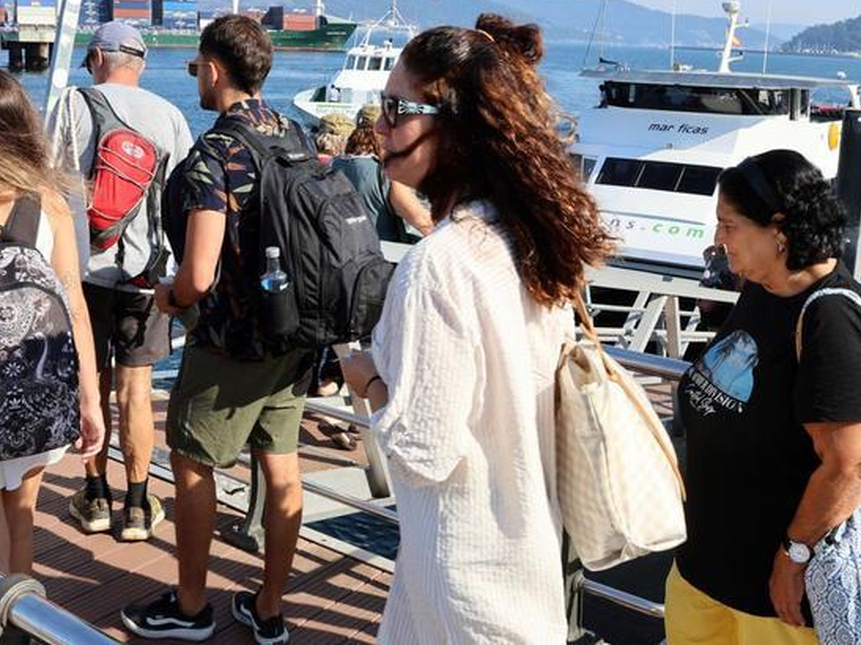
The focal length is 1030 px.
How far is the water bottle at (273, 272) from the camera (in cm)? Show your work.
Edges: (265, 247), (278, 292)
True size ≈ 12.8 cm
Apparent size = sqrt((278 - 265)^2 + (292 - 247)^2) = 47 px
Distance = focal length * true size / apparent size = 1030 * 12.8 / 47 = 280.5 cm
